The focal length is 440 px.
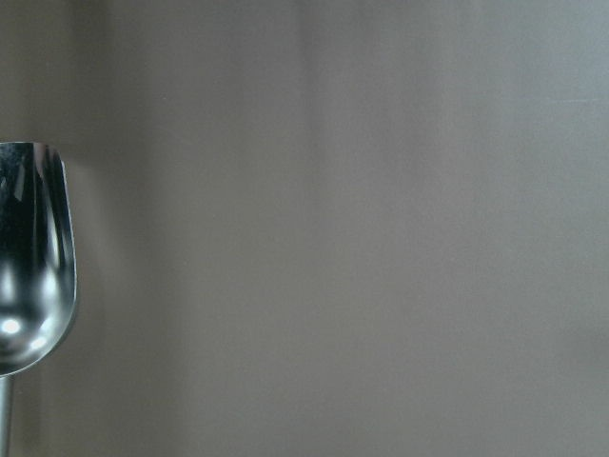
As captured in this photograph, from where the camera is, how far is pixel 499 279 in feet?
1.05

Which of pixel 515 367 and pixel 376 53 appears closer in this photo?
pixel 376 53

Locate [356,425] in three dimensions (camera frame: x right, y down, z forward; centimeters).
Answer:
(3.7, 14.6, 32.5)

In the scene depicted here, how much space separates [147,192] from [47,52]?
11.2 cm

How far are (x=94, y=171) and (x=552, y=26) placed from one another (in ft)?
1.09

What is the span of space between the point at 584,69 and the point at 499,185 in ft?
0.33

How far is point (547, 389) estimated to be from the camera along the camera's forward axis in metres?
0.33

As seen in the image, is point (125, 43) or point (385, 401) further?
point (385, 401)

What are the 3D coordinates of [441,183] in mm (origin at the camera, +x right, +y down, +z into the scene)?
(96, -31, 312)

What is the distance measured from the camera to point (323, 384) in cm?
32.0

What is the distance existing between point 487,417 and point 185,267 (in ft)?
0.82

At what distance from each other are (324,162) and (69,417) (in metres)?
0.26

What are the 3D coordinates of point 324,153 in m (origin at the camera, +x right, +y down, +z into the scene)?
(0.013, -0.051, 0.306)

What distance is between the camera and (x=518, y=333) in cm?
32.5

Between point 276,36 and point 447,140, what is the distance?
138mm

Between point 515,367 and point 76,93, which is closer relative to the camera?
point 76,93

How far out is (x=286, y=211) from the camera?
1.012 ft

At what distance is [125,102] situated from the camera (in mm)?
296

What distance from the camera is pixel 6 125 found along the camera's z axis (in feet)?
0.96

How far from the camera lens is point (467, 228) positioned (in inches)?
12.45

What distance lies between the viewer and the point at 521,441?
33.3 cm
